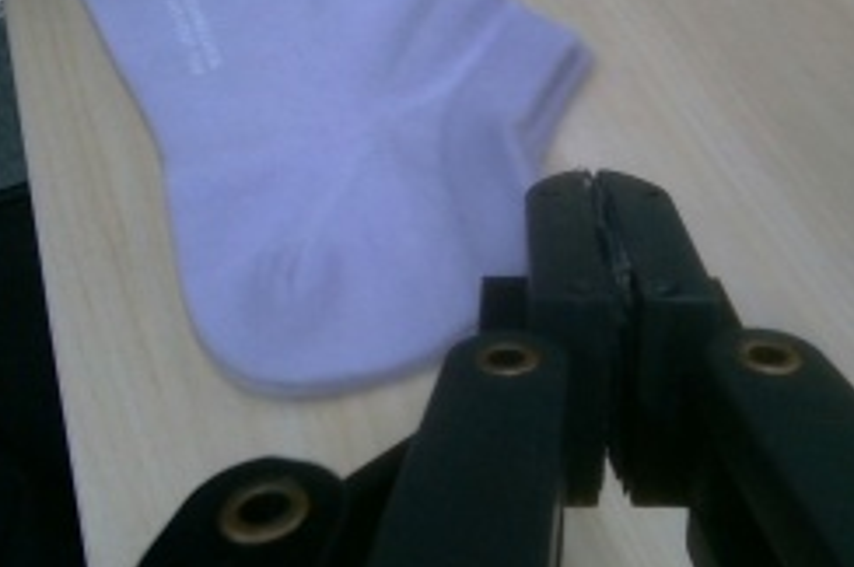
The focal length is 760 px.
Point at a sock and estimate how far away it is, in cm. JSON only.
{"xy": [355, 85], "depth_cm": 17.8}
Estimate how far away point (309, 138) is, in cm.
17.1
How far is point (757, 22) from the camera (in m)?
0.183
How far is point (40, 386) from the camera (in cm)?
25.6
